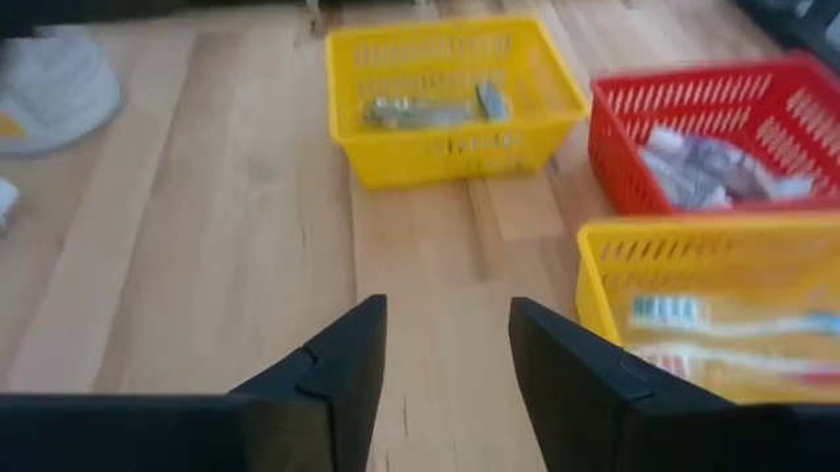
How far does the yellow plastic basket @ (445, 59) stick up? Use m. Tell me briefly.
Its top is 0.055 m up.
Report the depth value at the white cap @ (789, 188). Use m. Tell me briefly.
Somewhere near 0.265 m.
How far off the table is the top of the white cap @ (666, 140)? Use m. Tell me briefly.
Its top is 0.022 m up.
